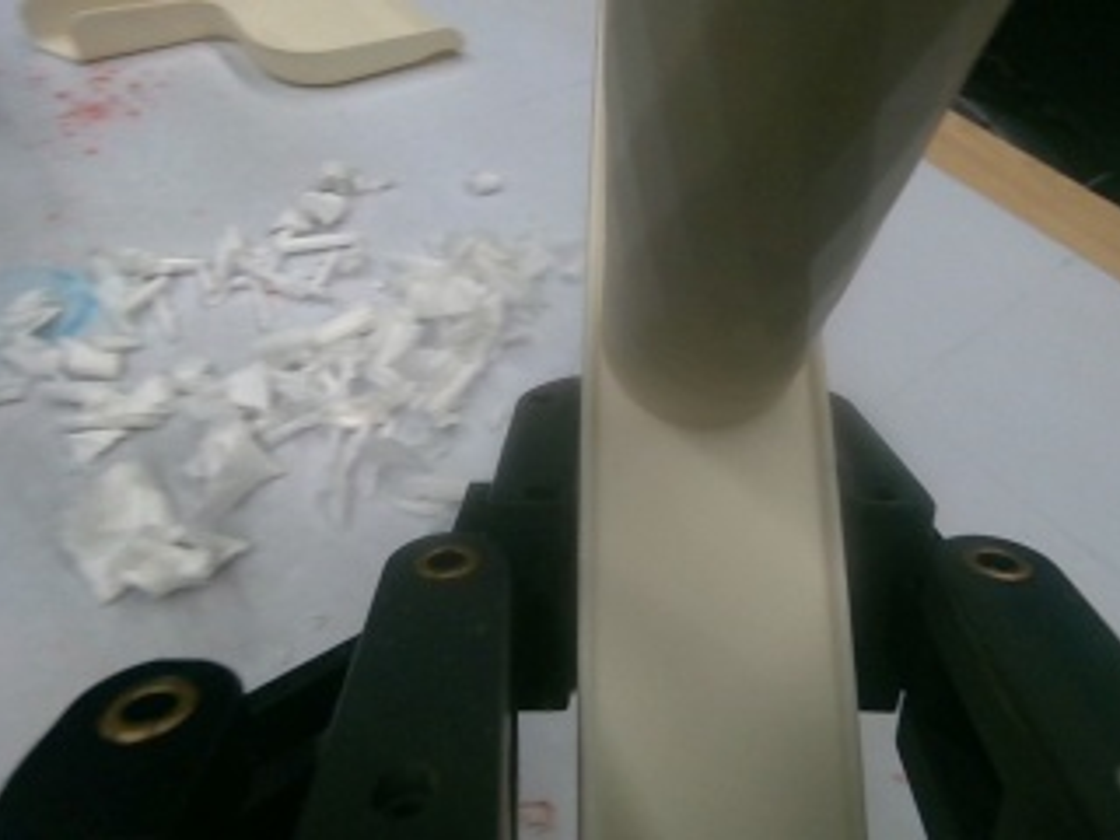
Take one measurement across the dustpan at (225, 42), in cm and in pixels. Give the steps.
Real size ≈ 20.3 cm
Edges: (36, 42), (460, 42)
Apparent size = 460 − 36 = 424 px
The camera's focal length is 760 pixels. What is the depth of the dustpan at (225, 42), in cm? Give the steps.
Depth = focal length × real size ÷ apparent size = 760 × 20.3 ÷ 424 = 36.4 cm
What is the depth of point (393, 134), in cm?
36.1
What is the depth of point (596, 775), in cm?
6.7
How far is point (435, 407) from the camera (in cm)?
26.4
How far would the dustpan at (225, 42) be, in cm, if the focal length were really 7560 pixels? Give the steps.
Depth = focal length × real size ÷ apparent size = 7560 × 20.3 ÷ 424 = 362.0 cm
